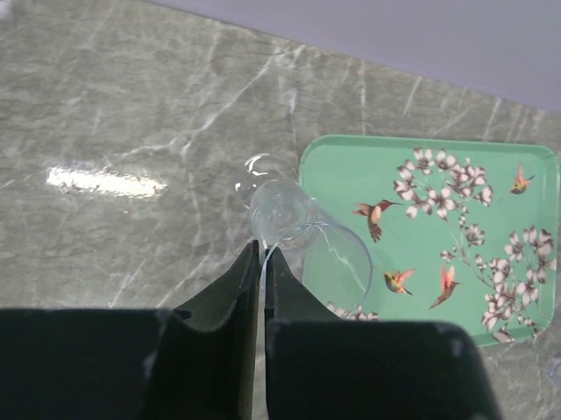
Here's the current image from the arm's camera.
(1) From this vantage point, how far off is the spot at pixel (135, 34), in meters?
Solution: 0.369
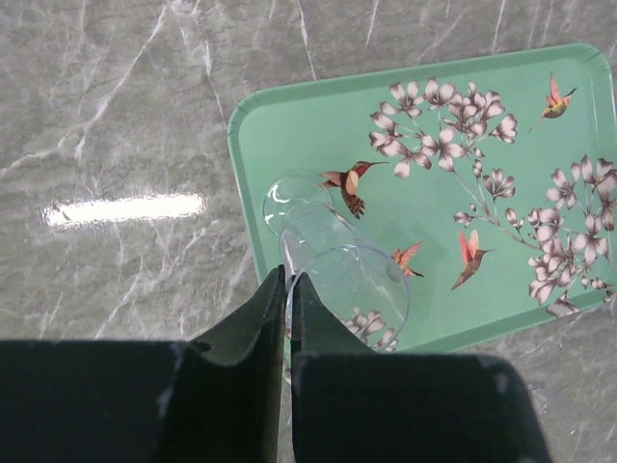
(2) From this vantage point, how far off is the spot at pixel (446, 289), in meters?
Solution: 0.424
